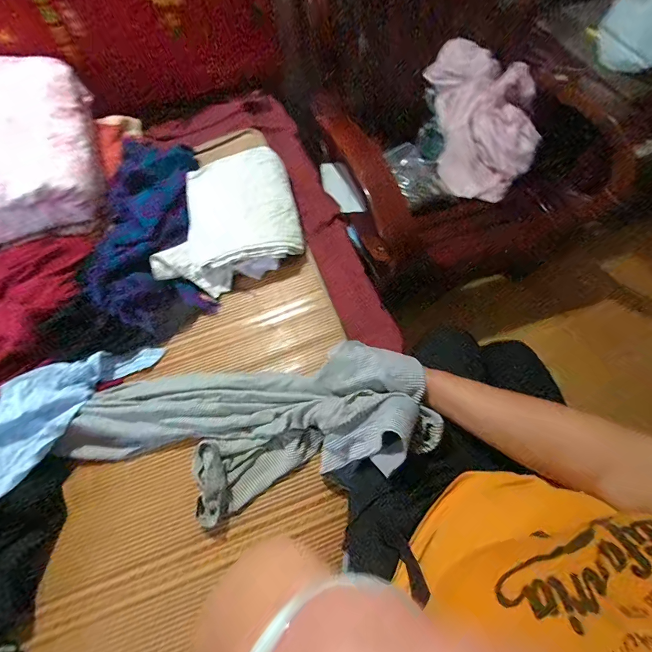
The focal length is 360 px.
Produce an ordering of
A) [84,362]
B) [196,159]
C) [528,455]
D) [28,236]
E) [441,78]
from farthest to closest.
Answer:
[441,78] → [196,159] → [28,236] → [84,362] → [528,455]

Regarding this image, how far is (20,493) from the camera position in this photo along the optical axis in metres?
0.569

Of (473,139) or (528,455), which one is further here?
(473,139)

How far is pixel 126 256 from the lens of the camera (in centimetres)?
71.8

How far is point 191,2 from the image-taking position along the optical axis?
80.2 centimetres

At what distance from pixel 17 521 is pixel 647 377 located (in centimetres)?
113.2

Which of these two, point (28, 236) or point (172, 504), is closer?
point (172, 504)

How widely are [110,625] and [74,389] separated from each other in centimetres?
36.6

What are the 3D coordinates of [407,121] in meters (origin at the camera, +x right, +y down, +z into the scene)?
(0.270, -0.679, 1.182)

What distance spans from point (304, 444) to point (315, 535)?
138 mm

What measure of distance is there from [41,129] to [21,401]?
21.65 inches

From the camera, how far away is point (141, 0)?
2.519 ft

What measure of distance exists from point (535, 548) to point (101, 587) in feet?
2.002

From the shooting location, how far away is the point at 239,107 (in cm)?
98.5

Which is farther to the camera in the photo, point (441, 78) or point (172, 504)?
point (441, 78)

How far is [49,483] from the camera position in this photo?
588 millimetres

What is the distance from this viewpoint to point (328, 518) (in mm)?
569

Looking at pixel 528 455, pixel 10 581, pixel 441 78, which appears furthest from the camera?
pixel 441 78

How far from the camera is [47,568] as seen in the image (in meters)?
0.549

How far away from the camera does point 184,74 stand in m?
0.905

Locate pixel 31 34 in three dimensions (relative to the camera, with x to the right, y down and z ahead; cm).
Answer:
(-62.6, -61.8, 75.7)

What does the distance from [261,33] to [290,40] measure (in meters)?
0.070

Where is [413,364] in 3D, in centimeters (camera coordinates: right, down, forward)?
(13.2, 5.8, 53.7)
